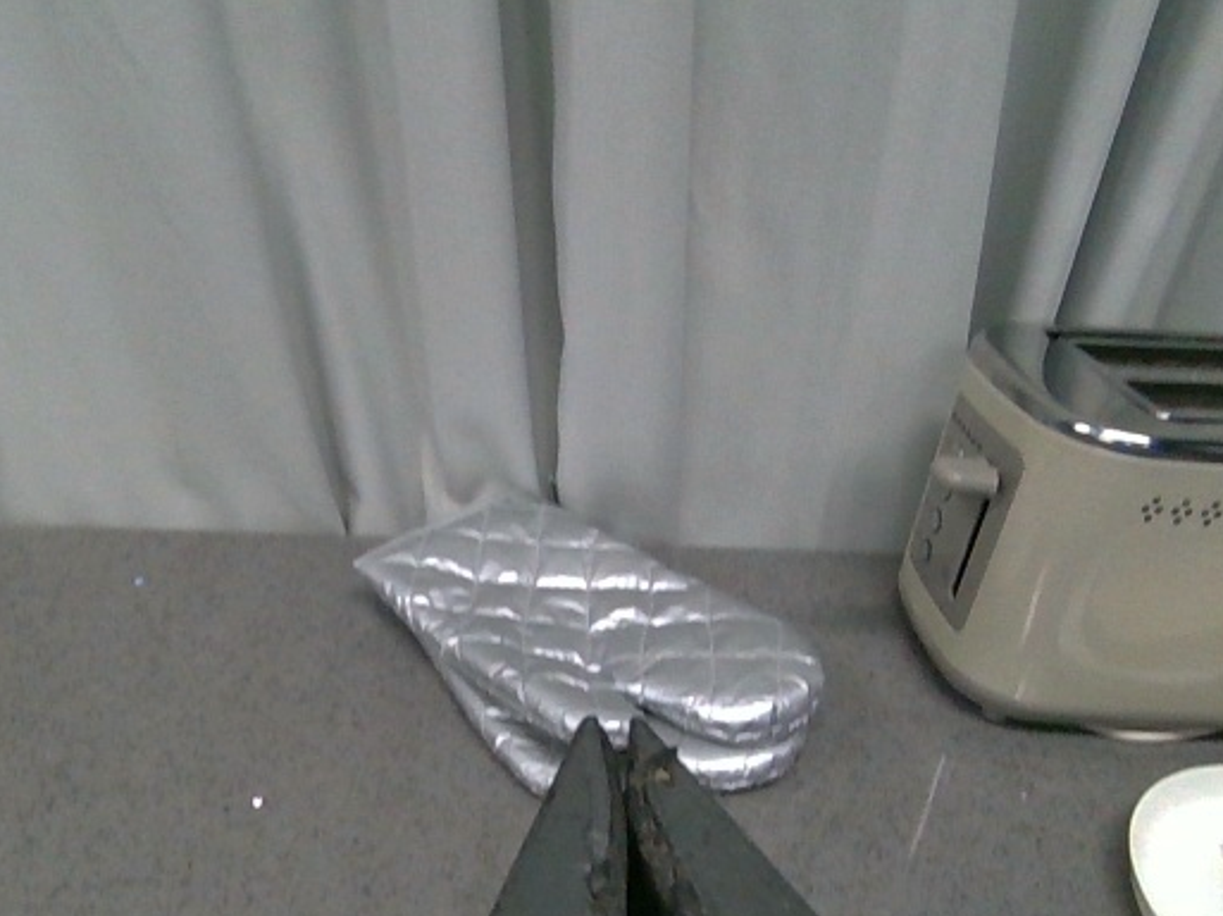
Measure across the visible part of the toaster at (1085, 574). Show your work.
True size ≈ 23.5 cm
Edge pixels: (1085, 332), (1085, 726)
Size in pixels = 726 − 332 = 394 px
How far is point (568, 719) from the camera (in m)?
0.467
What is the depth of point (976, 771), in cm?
51.2
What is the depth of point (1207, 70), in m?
0.523
